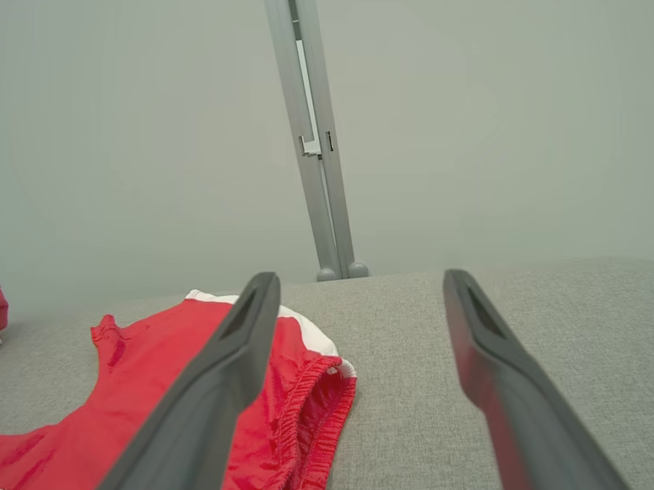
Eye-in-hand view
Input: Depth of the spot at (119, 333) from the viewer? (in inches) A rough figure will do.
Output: Approx. 15 in
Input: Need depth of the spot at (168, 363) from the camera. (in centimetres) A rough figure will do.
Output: Approx. 34 cm
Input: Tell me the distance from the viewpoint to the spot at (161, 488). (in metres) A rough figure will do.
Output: Approx. 0.06 m
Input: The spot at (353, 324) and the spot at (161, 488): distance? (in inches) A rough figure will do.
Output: Approx. 13 in
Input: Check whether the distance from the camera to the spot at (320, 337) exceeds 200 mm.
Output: Yes
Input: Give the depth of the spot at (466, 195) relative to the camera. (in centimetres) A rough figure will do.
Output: Approx. 67 cm
